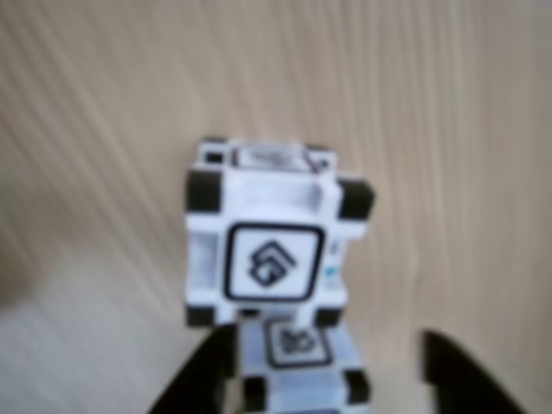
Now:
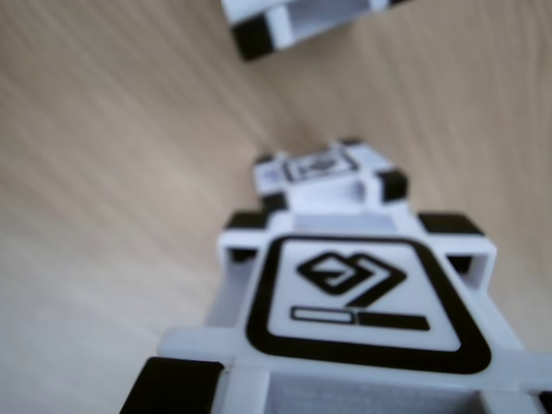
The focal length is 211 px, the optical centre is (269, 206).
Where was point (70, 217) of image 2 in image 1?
out of view
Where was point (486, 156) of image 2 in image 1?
out of view
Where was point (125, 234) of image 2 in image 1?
out of view
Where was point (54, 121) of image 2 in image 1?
out of view
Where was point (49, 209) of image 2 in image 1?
out of view
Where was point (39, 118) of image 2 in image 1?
out of view
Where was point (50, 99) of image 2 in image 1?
out of view
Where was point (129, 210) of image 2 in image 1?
out of view
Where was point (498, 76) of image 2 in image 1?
out of view
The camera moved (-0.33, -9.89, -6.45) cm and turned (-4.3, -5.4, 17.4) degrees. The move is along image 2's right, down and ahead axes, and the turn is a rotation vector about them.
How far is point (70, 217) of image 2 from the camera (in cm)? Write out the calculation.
In image 1: out of view, so can't triangulate
Depth by eye ≈ 12.5 cm
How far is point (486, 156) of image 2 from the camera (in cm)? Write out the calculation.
In image 1: out of view, so can't triangulate
Depth by eye ≈ 14.0 cm
